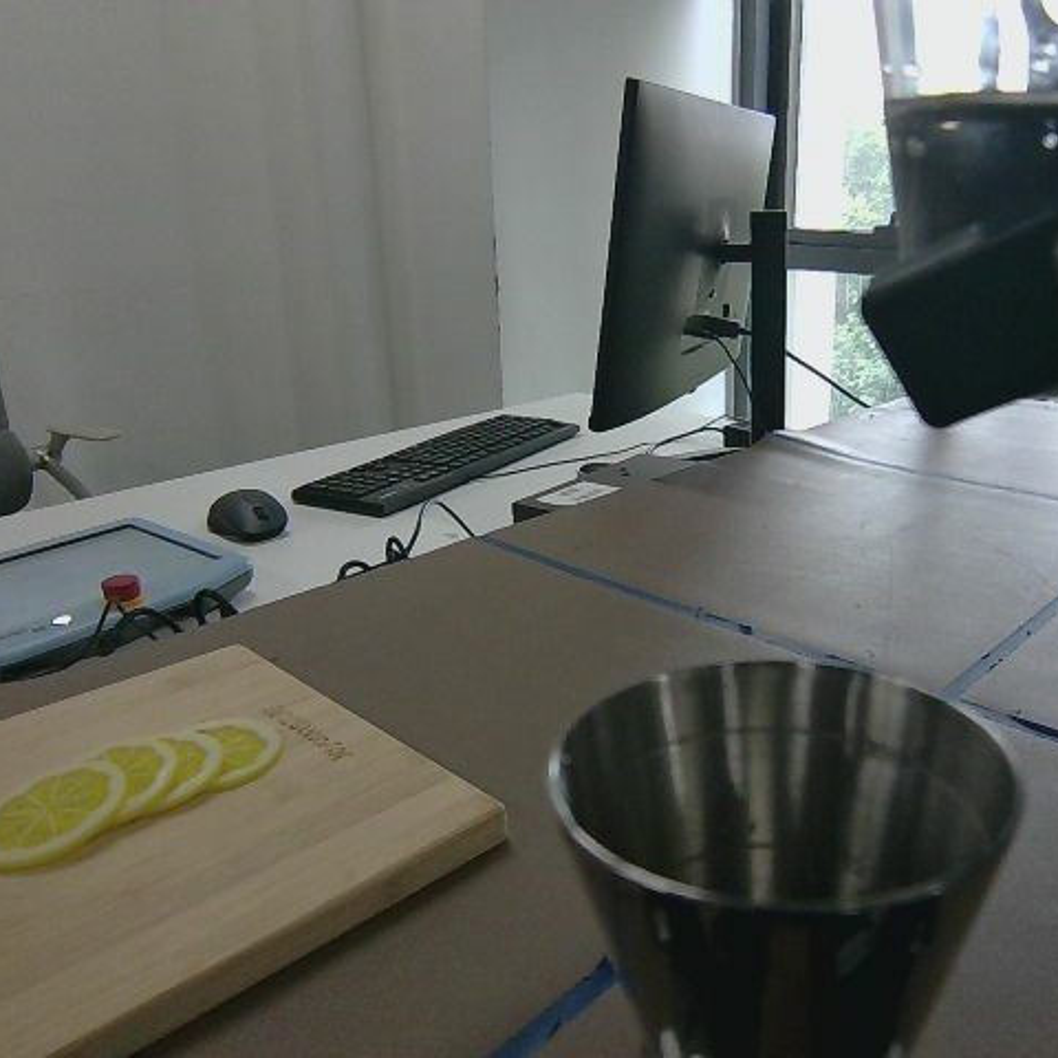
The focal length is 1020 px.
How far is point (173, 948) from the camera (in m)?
0.354
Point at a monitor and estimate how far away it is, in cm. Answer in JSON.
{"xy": [693, 155], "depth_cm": 103.1}
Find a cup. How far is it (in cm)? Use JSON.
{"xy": [821, 920], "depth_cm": 14.8}
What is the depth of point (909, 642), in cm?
63.3
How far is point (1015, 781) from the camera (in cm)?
17.8
